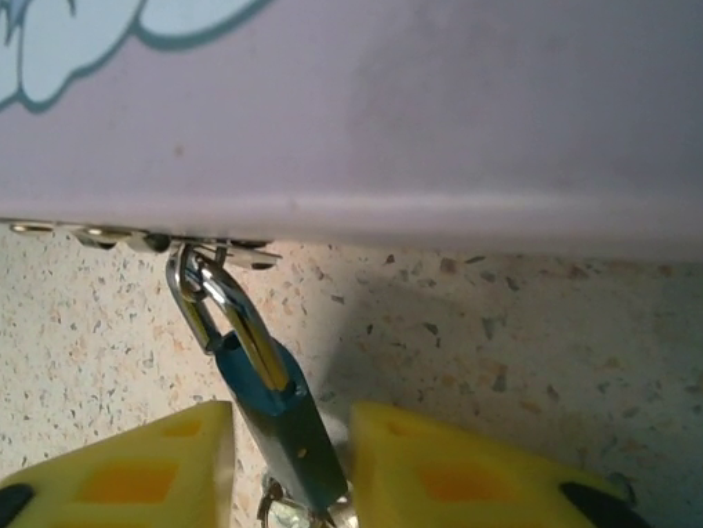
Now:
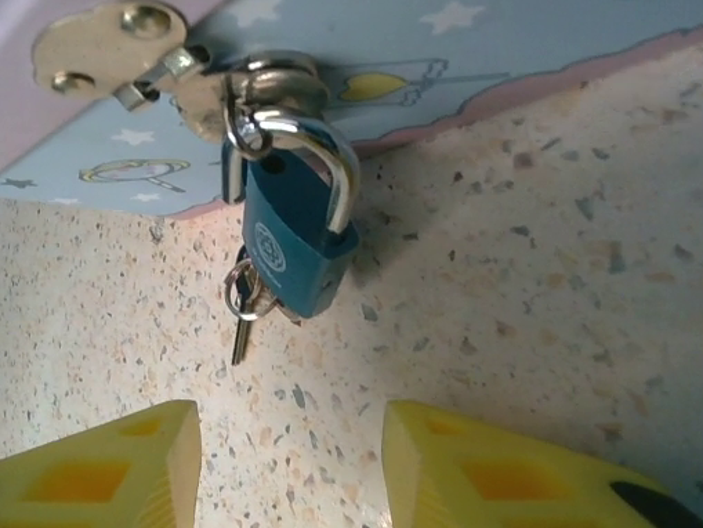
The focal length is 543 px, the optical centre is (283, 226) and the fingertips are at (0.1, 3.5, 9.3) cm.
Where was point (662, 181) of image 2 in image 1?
[553, 327]
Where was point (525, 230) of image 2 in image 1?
[435, 328]
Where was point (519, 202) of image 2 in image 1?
[436, 302]
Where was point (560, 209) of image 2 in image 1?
[467, 321]
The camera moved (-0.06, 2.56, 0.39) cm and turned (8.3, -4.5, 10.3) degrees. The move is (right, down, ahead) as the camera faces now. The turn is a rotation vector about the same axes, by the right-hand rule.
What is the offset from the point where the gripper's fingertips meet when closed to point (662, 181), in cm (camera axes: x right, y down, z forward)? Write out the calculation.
In image 1: (553, 327)
Lens distortion: small
Corrected for the turn = (553, 327) rotated by (-8.3, 4.5, -10.3) degrees = (641, 359)
Disparity in y = 359 - 181 = 178 px
Pixels from centre = 359 - 226 = 133 px
Depth = (focal length * move down - pixels from centre * move ahead) / disparity = (543 * 2.56 - 133 * 0.39) / 178 = (1390.08 - 51.87) / 178 = 1338.21 / 178 = 7.5 cm
Right of the camera = (x - centre x) * depth / focal length = (662 - 283) * 7.5 / 543 = 5.2 cm
Down from the camera = (y - centre y) * depth / focal length = (181 - 226) * 7.5 / 543 = -0.6 cm
From the fingertips = (right, down, depth) - fingertips = (5.2, -0.6, 7.5) - (0.1, 3.5, 9.3) = (5.1, -4.1, -1.8) cm
Between the fingers? no
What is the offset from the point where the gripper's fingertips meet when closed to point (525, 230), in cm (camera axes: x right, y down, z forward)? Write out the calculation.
In image 1: (435, 328)
Lens distortion: small
Corrected for the turn = (435, 328) rotated by (-8.3, 4.5, -10.3) degrees = (513, 381)
Disparity in y = 381 - 230 = 151 px
Pixels from centre = 381 - 226 = 155 px
Depth = (focal length * move down - pixels from centre * move ahead) / disparity = (543 * 2.56 - 155 * 0.39) / 151 = (1390.08 - 60.45) / 151 = 1329.63 / 151 = 8.8 cm
Right of the camera = (x - centre x) * depth / focal length = (525 - 283) * 8.8 / 543 = 3.9 cm
Down from the camera = (y - centre y) * depth / focal length = (230 - 226) * 8.8 / 543 = 0.1 cm
From the fingertips = (right, down, depth) - fingertips = (3.9, 0.1, 8.8) - (0.1, 3.5, 9.3) = (3.8, -3.4, -0.5) cm
Between the fingers? no
